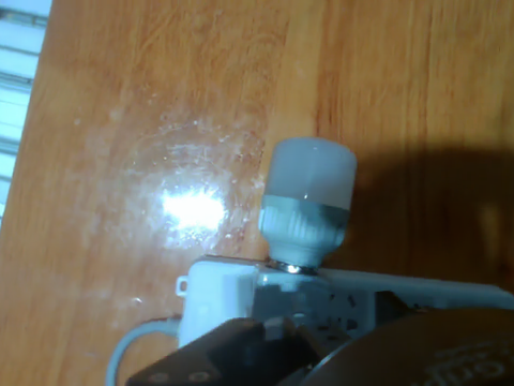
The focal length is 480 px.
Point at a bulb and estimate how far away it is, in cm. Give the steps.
Location: (311, 177)
Edge pixels: (294, 273), (317, 139)
Size in pixels = sqrt((317 - 294)**2 + (273 - 139)**2) = 136 px
Real size ~ 7.2 cm
Distance = focal length * real size / size in pixels = 480 * 7.2 / 136 = 25.4 cm
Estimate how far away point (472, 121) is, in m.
0.35
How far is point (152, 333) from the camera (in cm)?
33.6
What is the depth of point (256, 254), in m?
0.34
